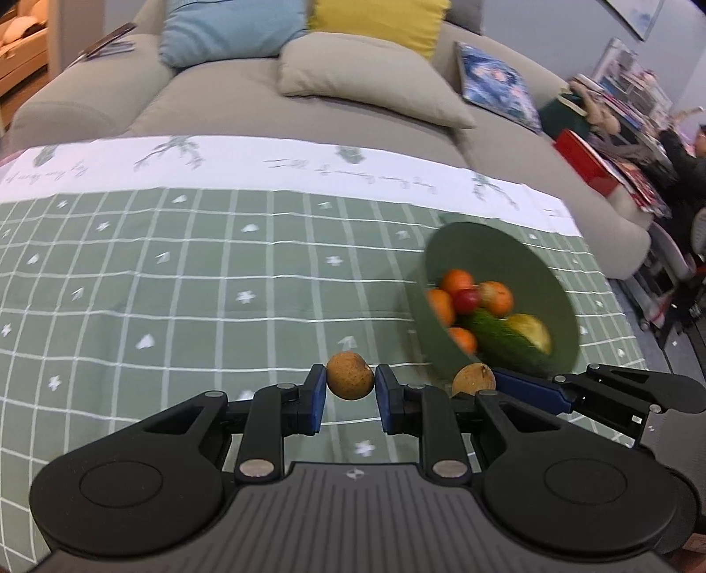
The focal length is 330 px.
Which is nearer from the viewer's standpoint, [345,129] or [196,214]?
[196,214]

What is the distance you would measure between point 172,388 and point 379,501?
247 mm

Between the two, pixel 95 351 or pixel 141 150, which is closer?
pixel 95 351

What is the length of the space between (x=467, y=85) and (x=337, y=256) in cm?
89.8

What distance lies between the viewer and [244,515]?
0.046m

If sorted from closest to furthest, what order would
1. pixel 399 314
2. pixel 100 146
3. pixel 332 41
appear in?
pixel 399 314, pixel 100 146, pixel 332 41

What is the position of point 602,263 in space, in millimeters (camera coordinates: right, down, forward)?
(901, -111, 942)

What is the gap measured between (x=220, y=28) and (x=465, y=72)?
0.786 m

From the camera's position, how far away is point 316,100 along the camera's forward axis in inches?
23.58

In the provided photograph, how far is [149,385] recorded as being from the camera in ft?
0.758

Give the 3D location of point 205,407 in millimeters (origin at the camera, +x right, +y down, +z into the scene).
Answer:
(-43, 33, 85)

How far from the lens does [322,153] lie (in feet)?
1.627

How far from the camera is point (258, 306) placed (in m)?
0.304

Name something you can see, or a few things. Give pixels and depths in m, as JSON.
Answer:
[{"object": "small round brown fruit", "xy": [350, 375], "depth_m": 0.145}, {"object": "green checked cloth", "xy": [177, 287], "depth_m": 0.291}]

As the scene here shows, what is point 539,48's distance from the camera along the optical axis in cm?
104.2

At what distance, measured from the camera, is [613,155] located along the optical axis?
1.020 metres

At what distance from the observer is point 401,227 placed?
0.428 metres

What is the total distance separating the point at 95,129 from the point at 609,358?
987 millimetres
